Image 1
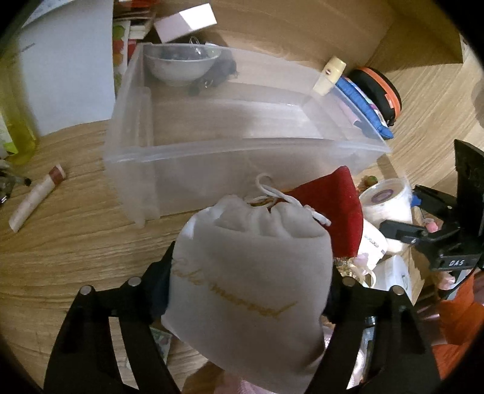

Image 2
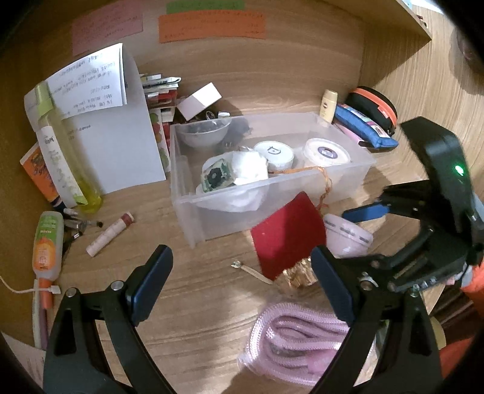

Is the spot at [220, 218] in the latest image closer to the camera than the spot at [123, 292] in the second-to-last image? no
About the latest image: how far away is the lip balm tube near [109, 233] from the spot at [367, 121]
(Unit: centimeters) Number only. 52.8
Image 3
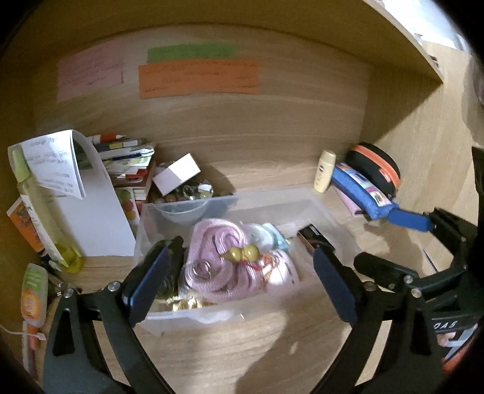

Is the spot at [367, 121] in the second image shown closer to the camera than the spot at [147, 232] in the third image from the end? no
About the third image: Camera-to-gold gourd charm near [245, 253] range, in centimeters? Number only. 17.9
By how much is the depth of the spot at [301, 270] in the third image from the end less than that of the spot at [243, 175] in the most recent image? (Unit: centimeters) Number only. 32.1
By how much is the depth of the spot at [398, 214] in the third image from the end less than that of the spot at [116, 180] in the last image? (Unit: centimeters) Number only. 6.3
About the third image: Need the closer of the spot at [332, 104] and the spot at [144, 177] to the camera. spot at [144, 177]
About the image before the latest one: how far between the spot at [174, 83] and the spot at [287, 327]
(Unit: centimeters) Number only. 32.9
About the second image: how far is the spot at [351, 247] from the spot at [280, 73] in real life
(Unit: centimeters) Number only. 37.5
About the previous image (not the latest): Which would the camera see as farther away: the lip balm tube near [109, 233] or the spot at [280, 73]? spot at [280, 73]
